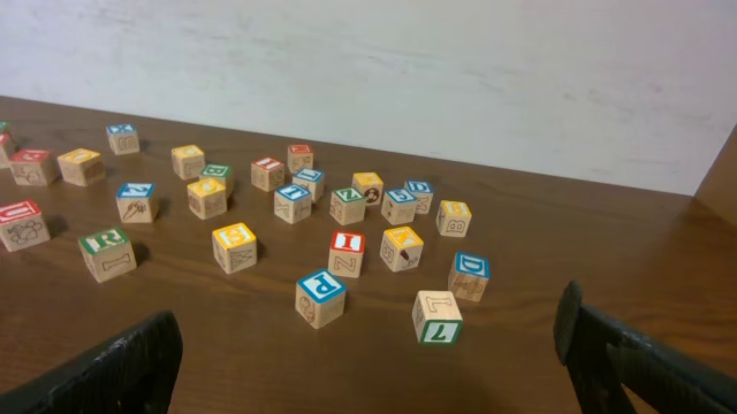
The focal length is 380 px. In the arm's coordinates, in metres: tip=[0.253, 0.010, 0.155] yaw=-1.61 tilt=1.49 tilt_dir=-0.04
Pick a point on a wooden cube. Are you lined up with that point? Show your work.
Wooden cube: at (435, 314)
Going straight down, the gripper lands: below the image
Offset right in the image ≈ 0.067 m
Offset up in the image ≈ 0.144 m
Image right, in the arm's axes = (cos(yaw), sin(yaw)) = (cos(-1.61), sin(-1.61)) = (-0.039, -0.999)
Image up, in the arm's axes = (-sin(yaw), cos(yaw)) = (0.999, -0.039)
Move = offset right * image right + offset up * image up = 0.067 * (-0.039, -0.999) + 0.144 * (0.999, -0.039) = (0.141, -0.073) m
New position = tip + move = (0.253, 0.010) + (0.141, -0.073) = (0.394, -0.063) m
Length of the move = sqrt(0.141^2 + (-0.073)^2) = 0.159 m
Lined up (within 0.02 m)? 0.159 >= 0.02, so no
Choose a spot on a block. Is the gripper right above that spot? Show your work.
Block: at (320, 289)
Going straight down, the gripper lands: below the image
Offset right in the image ≈ -0.022 m
Offset up in the image ≈ 0.157 m
Image right, in the arm's axes = (cos(yaw), sin(yaw)) = (cos(-1.61), sin(-1.61)) = (-0.039, -0.999)
Image up, in the arm's axes = (-sin(yaw), cos(yaw)) = (0.999, -0.039)
Move = offset right * image right + offset up * image up = -0.022 * (-0.039, -0.999) + 0.157 * (0.999, -0.039) = (0.158, 0.016) m
New position = tip + move = (0.253, 0.010) + (0.158, 0.016) = (0.411, 0.026) m
Length of the move = sqrt(0.158^2 + 0.016^2) = 0.159 m
Lined up (within 0.02 m)? 0.159 >= 0.02, so no
